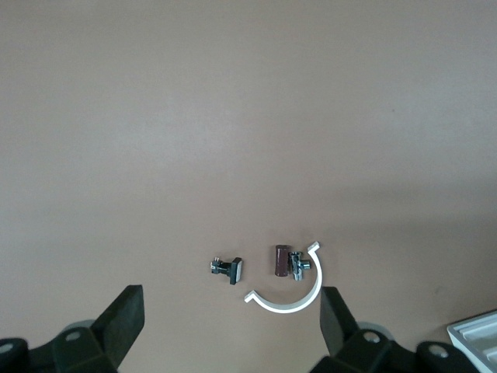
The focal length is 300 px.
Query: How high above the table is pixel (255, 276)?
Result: Approximately 0 millimetres
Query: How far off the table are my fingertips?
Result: Approximately 473 millimetres
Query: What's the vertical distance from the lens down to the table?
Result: Approximately 627 millimetres
